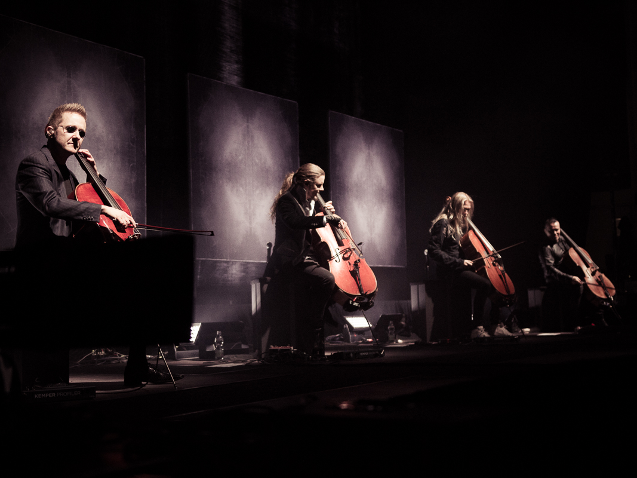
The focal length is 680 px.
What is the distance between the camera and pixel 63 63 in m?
5.12

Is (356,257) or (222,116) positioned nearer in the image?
(356,257)

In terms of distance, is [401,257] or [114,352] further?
[401,257]

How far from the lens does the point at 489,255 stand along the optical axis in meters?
6.62

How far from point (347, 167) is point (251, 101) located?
4.88 ft

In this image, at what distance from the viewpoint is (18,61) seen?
4.76m

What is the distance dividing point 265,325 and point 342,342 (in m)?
2.74

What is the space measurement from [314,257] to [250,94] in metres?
2.49

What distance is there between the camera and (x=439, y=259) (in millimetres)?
6534

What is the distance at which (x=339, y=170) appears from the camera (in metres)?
7.59

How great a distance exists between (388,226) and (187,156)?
2.93m

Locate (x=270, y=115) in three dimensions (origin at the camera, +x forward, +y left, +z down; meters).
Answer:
(6.97, 0.49, -1.27)

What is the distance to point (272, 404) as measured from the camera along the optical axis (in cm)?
249

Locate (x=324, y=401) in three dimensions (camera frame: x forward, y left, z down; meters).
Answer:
(1.64, -0.01, 0.39)

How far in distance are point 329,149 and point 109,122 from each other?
8.80 ft

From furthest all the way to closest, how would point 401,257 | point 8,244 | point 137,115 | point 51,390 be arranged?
point 401,257, point 137,115, point 8,244, point 51,390

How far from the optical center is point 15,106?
4700 millimetres

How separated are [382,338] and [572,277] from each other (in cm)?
235

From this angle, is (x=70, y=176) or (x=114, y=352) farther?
(x=114, y=352)

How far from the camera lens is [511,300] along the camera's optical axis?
673 cm

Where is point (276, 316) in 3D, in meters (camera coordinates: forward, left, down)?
(5.08, 0.31, 0.58)

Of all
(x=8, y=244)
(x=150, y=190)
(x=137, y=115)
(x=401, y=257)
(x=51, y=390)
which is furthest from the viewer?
(x=401, y=257)

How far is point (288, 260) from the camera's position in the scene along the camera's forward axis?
4849 millimetres
